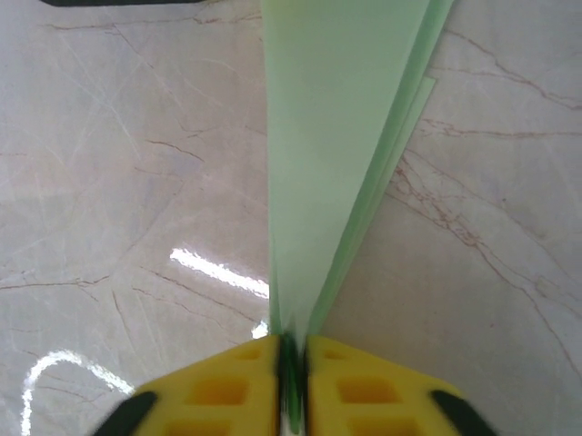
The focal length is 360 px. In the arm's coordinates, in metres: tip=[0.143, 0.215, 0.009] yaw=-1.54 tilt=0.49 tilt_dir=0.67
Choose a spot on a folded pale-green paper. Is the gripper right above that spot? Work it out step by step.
Folded pale-green paper: pixel (336, 136)
Spot straight below the gripper: (292, 353)
Gap right in the picture ≈ 0.012 m
Gap up in the picture ≈ 0.056 m
Picture right, in the arm's axes = (cos(yaw), sin(yaw)) = (cos(-1.54), sin(-1.54)) = (0.031, -1.000)
Picture up, in the arm's axes = (-sin(yaw), cos(yaw)) = (1.000, 0.031)
Move = gap right * picture right + gap up * picture up = 0.012 * (0.031, -1.000) + 0.056 * (1.000, 0.031) = (0.056, -0.010) m
New position = tip + move = (0.143, 0.215) + (0.056, -0.010) = (0.199, 0.205) m
Length of the move = sqrt(0.056^2 + (-0.010)^2) = 0.057 m
Lined up (within 0.02 m)? 0.057 >= 0.02, so no
